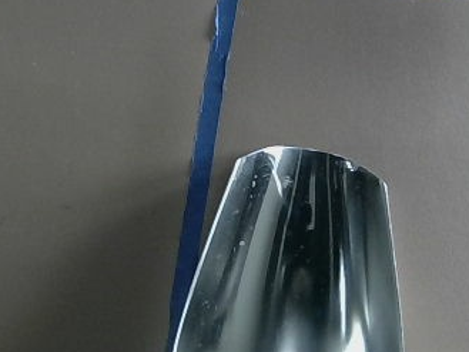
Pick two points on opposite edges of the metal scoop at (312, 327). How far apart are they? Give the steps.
True size ≈ 10.1 cm
Edges: (180, 327), (401, 327)
Size in the image = 401 - 180 = 221 px
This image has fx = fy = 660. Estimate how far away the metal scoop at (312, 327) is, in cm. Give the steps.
Depth = focal length × true size / size in the image = 660 × 10.1 / 221 = 30.2 cm
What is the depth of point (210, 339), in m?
0.294
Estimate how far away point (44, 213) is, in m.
0.322
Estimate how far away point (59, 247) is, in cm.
32.2
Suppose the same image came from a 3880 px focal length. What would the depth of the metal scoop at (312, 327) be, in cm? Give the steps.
Depth = focal length × true size / size in the image = 3880 × 10.1 / 221 = 177.3 cm
